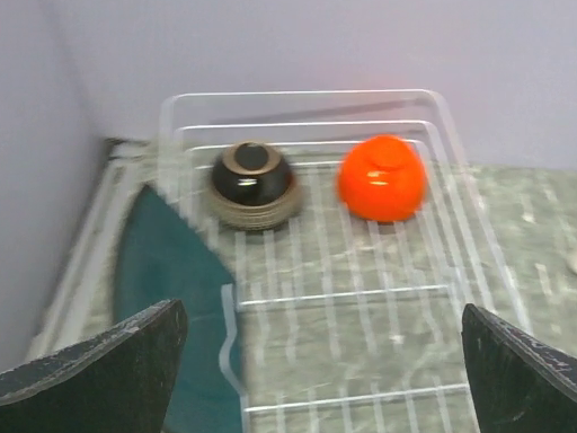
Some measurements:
Pulling the orange bowl at (383, 177) to centre it in the picture: is the trailing edge its left or right side?
right
If the dark teal plate at (165, 265) were nudged away from the picture's centre line, which way would it travel, left or right?
left
Pulling the dark teal plate at (165, 265) to centre it in the picture: is the leading edge its right or left side?
right
